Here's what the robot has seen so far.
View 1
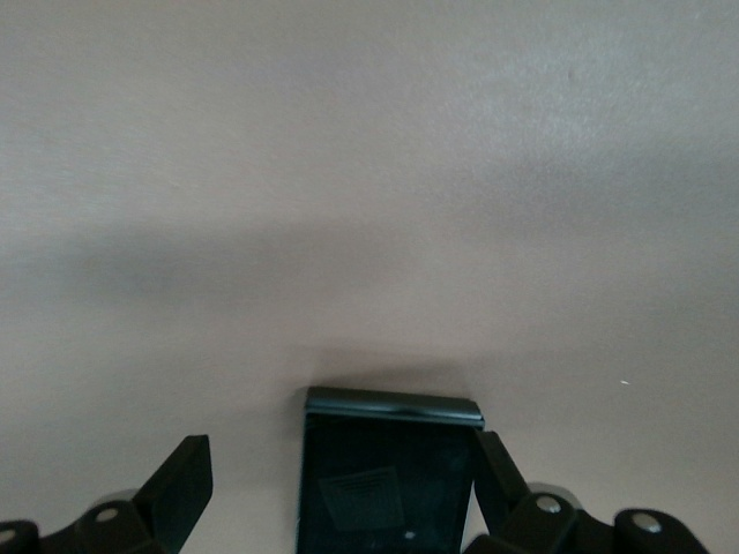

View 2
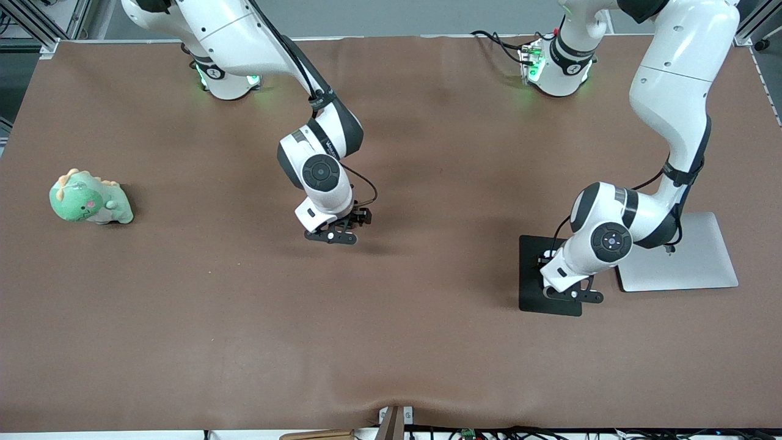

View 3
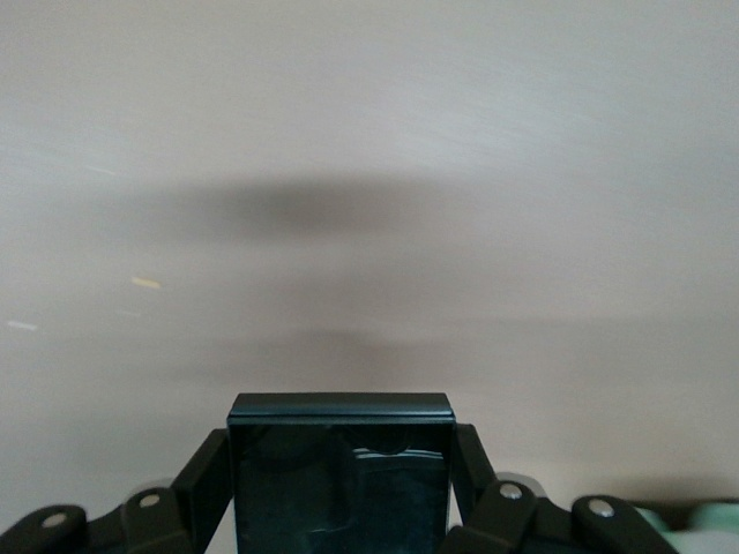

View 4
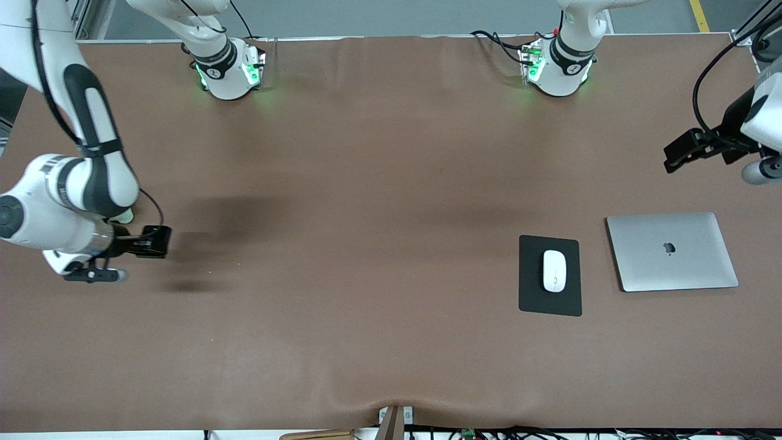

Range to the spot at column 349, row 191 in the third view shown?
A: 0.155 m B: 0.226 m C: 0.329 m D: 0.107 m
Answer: B
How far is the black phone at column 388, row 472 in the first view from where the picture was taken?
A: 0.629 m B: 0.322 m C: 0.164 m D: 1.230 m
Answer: C
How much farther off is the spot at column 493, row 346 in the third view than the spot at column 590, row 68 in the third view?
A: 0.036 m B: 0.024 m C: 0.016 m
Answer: A
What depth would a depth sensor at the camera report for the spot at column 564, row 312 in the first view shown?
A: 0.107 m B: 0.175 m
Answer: B
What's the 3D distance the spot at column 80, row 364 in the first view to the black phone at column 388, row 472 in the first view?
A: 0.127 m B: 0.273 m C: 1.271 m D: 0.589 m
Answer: A
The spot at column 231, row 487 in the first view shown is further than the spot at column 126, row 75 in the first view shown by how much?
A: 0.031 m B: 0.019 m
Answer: A
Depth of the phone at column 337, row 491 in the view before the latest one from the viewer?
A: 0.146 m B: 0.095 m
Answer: A
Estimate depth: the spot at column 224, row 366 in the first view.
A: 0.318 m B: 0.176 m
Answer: B
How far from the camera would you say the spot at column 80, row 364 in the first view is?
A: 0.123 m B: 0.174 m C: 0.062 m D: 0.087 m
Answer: B
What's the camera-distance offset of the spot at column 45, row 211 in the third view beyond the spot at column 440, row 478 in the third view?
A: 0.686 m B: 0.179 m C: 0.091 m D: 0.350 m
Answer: C
